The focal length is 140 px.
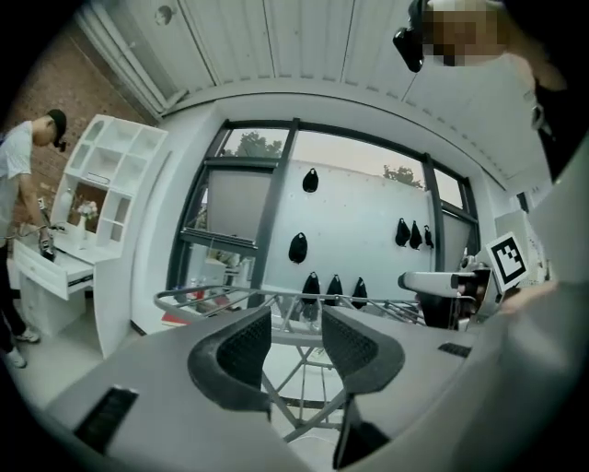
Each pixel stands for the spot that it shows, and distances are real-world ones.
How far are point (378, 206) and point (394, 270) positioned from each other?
605 mm

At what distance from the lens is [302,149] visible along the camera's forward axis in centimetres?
135.5

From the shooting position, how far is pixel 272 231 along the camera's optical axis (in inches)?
46.19

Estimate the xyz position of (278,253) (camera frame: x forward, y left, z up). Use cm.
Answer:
(115.7, 15.1, -13.8)

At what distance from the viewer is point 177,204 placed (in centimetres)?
107.6

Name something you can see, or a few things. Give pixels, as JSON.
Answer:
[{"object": "rack", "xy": [276, 300]}]

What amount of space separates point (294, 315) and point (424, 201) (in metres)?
1.772

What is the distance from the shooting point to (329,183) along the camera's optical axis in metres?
1.247

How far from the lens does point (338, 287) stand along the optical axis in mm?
1033

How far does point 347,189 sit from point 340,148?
21.04 inches

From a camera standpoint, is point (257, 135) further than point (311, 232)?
Yes

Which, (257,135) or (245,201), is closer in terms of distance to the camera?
(245,201)

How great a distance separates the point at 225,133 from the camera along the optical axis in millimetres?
1444

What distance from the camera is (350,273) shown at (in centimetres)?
110.4

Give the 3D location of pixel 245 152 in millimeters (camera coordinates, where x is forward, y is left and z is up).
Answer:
(1403, 585, 964)

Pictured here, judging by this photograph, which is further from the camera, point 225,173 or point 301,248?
point 225,173

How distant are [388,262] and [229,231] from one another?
1.506m

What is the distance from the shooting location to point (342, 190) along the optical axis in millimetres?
1232
